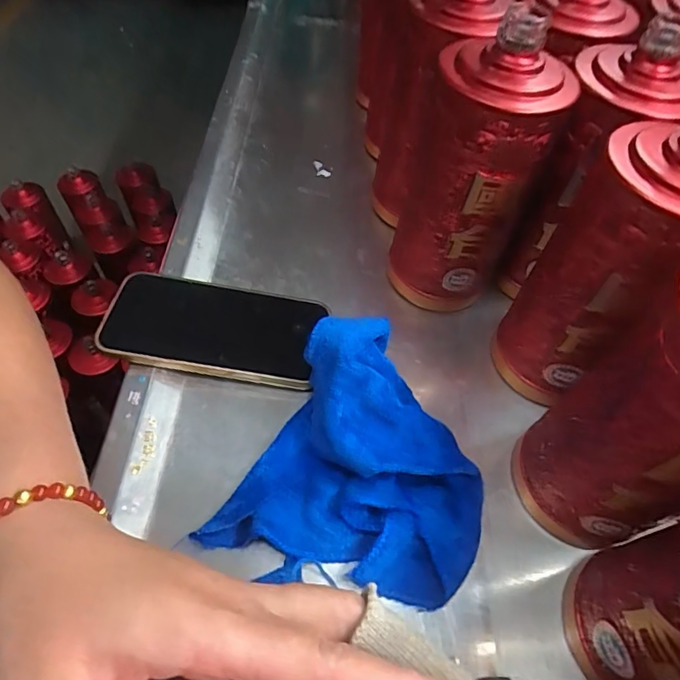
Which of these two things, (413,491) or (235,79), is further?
(235,79)

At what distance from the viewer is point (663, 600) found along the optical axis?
0.687ft

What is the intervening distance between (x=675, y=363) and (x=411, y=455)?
5.64 inches

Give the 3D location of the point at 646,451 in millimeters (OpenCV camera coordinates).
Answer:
(137, 50, 220)

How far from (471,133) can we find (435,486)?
215 millimetres

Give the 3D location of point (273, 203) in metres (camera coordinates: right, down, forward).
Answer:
(-0.064, -0.132, 0.474)

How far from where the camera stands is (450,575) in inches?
11.01

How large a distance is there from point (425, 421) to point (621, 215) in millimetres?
153

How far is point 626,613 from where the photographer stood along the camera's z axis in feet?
0.746

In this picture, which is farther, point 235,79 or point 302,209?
point 235,79

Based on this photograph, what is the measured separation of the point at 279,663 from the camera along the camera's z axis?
0.152 metres

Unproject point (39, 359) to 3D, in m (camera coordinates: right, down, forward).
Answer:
(-0.161, 0.010, 0.263)

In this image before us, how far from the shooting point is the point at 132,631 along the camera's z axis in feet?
0.478

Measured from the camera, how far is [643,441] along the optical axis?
0.219m

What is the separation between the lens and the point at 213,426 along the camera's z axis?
0.329m

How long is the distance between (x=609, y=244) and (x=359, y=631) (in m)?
0.227

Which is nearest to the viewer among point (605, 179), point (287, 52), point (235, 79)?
point (605, 179)

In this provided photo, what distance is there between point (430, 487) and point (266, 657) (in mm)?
172

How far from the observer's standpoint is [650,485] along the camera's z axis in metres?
0.231

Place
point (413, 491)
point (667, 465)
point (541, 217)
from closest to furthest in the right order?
point (667, 465) → point (413, 491) → point (541, 217)

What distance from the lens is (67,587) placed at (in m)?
0.152

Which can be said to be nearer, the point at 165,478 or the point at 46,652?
the point at 46,652

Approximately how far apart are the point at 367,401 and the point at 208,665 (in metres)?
0.166
